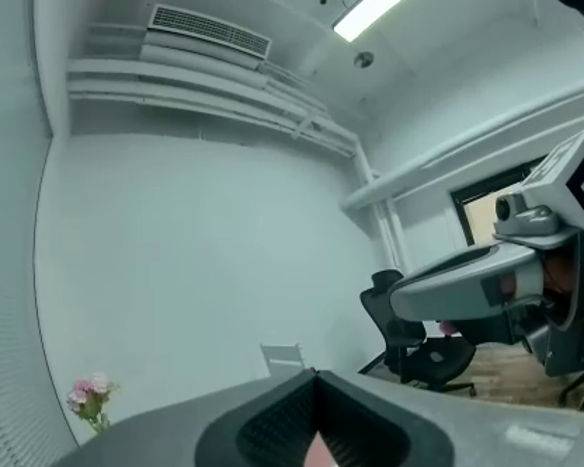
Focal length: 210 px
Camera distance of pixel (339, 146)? 102.3 in.
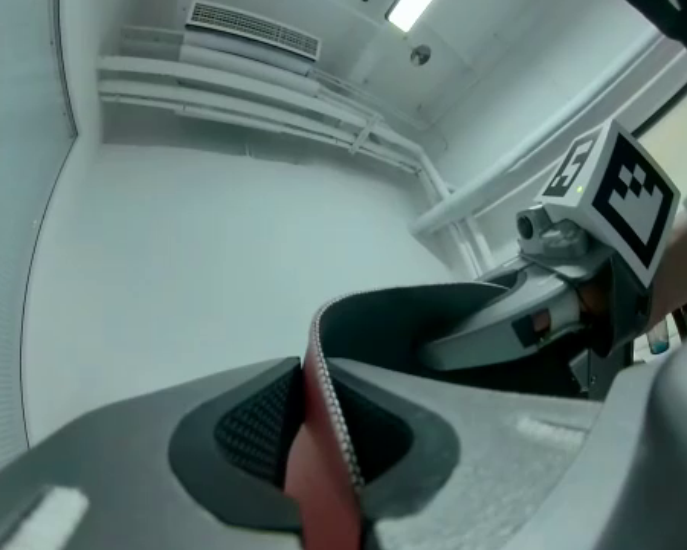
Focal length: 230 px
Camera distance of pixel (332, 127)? 69.2 in.
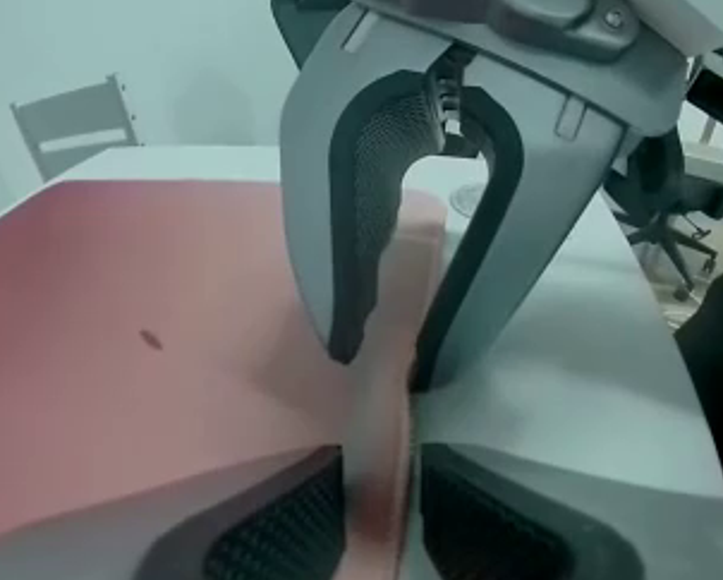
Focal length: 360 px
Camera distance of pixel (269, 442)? 4.6 in.
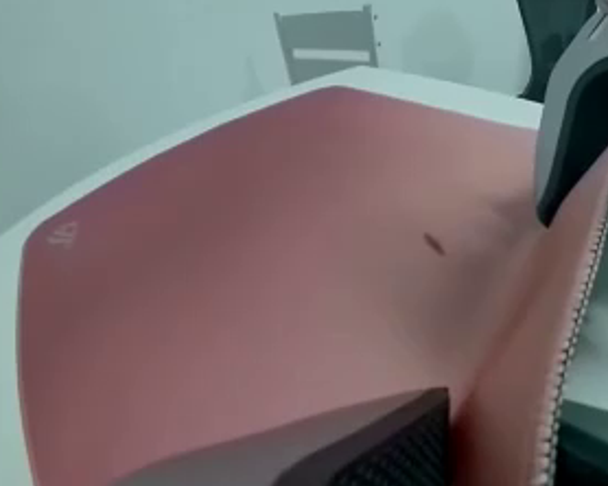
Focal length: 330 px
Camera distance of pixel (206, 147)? 12.9 in.
